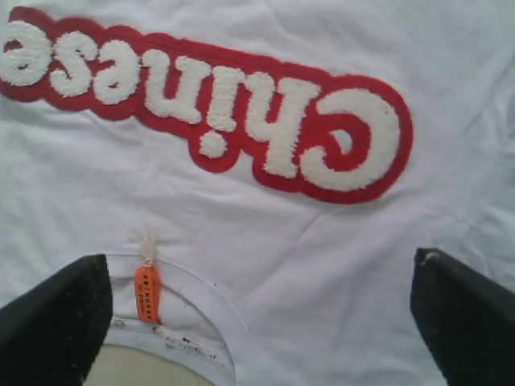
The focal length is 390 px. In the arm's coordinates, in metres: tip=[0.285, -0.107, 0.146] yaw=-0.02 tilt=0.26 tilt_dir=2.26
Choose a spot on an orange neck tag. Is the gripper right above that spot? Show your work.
Orange neck tag: at (146, 294)
Spot straight below the gripper: (296, 184)
Error right in the image ~ -0.109 m
Error up in the image ~ -0.086 m
Image right, in the arm's axes = (cos(yaw), sin(yaw)) = (cos(-0.02), sin(-0.02)) = (1.000, -0.020)
Image up, in the arm's axes = (-sin(yaw), cos(yaw)) = (0.020, 1.000)
Move = error right * image right + error up * image up = -0.109 * (1.000, -0.020) + (-0.086) * (0.020, 1.000) = (-0.111, -0.084) m
New position = tip + move = (0.285, -0.107) + (-0.111, -0.084) = (0.174, -0.191) m
Length of the move = sqrt((-0.111)**2 + (-0.084)**2) = 0.139 m
Lined up (within 0.02 m)? 0.139 >= 0.02, so no
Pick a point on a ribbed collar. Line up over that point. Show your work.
Ribbed collar: at (206, 297)
Spot straight below the gripper: (296, 184)
Error right in the image ~ -0.066 m
Error up in the image ~ -0.090 m
Image right, in the arm's axes = (cos(yaw), sin(yaw)) = (cos(-0.02), sin(-0.02)) = (1.000, -0.020)
Image up, in the arm's axes = (-sin(yaw), cos(yaw)) = (0.020, 1.000)
Move = error right * image right + error up * image up = -0.066 * (1.000, -0.020) + (-0.090) * (0.020, 1.000) = (-0.068, -0.089) m
New position = tip + move = (0.285, -0.107) + (-0.068, -0.089) = (0.217, -0.196) m
Length of the move = sqrt((-0.068)**2 + (-0.089)**2) = 0.112 m
Lined up already (within 0.02 m)? 0.112 >= 0.02, so no
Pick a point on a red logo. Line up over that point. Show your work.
Red logo: at (217, 101)
Spot straight below the gripper: (296, 184)
Error right in the image ~ -0.057 m
Error up in the image ~ 0.056 m
Image right, in the arm's axes = (cos(yaw), sin(yaw)) = (cos(-0.02), sin(-0.02)) = (1.000, -0.020)
Image up, in the arm's axes = (-sin(yaw), cos(yaw)) = (0.020, 1.000)
Move = error right * image right + error up * image up = -0.057 * (1.000, -0.020) + 0.056 * (0.020, 1.000) = (-0.056, 0.057) m
New position = tip + move = (0.285, -0.107) + (-0.056, 0.057) = (0.229, -0.050) m
Length of the move = sqrt((-0.056)**2 + 0.057**2) = 0.080 m
Lined up already (within 0.02 m)? 0.080 >= 0.02, so no
